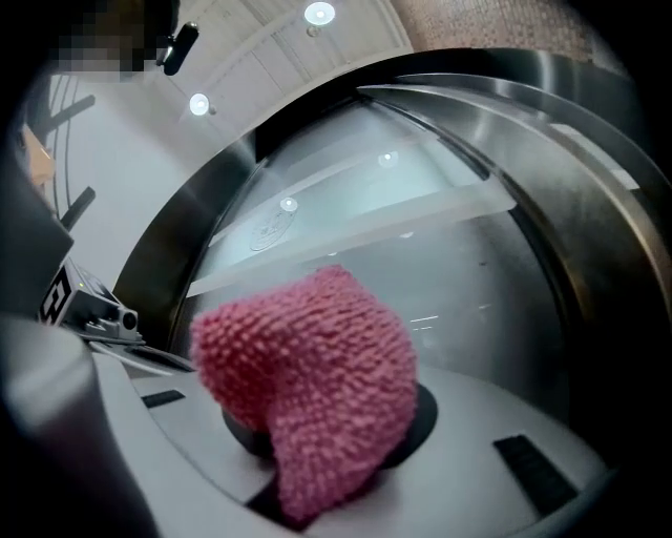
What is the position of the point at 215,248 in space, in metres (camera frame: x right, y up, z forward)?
(-0.384, 0.059, 0.438)

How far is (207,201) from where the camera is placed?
1.894 feet

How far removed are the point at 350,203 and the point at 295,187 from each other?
200 millimetres

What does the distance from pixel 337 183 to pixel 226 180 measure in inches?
30.24

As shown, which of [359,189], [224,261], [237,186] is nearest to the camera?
[359,189]

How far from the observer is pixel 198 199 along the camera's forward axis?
21.18 inches

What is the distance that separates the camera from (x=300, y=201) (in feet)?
0.984

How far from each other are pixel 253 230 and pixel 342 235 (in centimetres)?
25.4

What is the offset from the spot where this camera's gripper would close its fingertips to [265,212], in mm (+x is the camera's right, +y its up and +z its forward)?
(-168, 188, 259)

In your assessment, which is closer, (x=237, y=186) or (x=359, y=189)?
(x=359, y=189)

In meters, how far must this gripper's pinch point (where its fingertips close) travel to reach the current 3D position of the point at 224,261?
0.373

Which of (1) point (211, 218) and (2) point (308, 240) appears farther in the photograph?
(1) point (211, 218)

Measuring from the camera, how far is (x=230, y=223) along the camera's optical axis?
19.08 inches

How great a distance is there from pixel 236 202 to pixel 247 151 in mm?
535

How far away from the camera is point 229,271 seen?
12.15 inches

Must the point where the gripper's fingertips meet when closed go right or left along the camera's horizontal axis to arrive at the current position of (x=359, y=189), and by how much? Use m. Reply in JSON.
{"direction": "right", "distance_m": 0.045}

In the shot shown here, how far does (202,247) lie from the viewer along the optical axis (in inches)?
19.69

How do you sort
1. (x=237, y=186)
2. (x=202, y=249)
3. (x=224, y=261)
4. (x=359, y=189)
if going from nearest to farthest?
1. (x=359, y=189)
2. (x=224, y=261)
3. (x=202, y=249)
4. (x=237, y=186)

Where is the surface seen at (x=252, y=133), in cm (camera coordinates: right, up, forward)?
(-59.3, 95.4, 86.3)

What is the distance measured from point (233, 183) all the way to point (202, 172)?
0.186 metres

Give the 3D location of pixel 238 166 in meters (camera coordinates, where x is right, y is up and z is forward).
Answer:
(-0.566, 0.590, 0.757)

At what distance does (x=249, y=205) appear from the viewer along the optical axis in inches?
18.72

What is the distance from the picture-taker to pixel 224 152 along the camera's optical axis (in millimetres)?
658

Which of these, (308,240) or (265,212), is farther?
(265,212)

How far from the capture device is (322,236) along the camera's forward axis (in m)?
0.217

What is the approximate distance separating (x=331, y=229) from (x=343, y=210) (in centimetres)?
3.6
